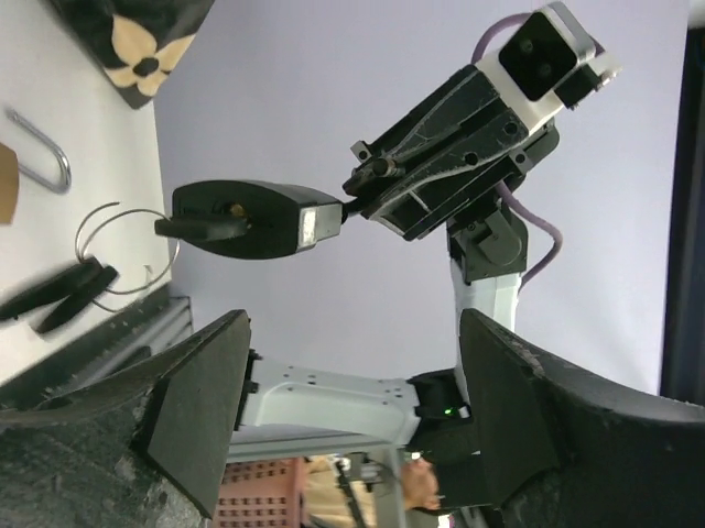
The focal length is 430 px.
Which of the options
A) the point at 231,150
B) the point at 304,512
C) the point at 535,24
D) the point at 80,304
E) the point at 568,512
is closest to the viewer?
the point at 568,512

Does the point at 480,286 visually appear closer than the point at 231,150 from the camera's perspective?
Yes

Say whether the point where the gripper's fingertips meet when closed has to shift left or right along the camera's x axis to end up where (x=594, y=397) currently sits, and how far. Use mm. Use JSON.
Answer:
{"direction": "right", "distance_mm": 43}

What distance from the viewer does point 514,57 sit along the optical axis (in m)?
0.266

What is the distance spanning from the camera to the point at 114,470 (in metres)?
0.067

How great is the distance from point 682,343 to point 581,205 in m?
0.375

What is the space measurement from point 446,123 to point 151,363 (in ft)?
0.683

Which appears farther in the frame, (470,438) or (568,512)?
(470,438)

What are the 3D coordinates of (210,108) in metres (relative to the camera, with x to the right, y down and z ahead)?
(-0.246, -0.257, 0.709)

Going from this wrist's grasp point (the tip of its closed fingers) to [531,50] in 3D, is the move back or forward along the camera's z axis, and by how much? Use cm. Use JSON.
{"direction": "forward", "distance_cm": 10.9}

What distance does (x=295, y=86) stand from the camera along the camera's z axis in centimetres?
71.5

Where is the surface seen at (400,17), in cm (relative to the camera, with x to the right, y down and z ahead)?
(6.9, -41.2, 71.3)

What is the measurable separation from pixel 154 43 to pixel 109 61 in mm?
50

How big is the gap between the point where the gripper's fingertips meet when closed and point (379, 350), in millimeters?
676

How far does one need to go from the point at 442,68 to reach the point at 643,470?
2.542ft

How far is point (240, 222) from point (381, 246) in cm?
63.3

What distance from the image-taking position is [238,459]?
775 mm

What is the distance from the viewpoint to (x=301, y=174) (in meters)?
0.741

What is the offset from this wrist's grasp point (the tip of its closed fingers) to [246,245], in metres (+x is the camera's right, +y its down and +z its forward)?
(-0.038, -0.025, 0.004)

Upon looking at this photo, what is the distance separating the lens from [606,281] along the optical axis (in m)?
0.827

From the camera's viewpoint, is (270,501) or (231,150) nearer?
(231,150)

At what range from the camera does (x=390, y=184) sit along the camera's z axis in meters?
0.221

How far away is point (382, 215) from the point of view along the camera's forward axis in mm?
243

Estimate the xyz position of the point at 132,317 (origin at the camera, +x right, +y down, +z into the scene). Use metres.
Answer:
(-0.288, 0.069, 0.543)

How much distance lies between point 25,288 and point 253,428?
1.760 ft

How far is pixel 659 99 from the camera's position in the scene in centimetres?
77.9

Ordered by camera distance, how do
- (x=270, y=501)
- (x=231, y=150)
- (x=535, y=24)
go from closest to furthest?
(x=535, y=24) < (x=231, y=150) < (x=270, y=501)
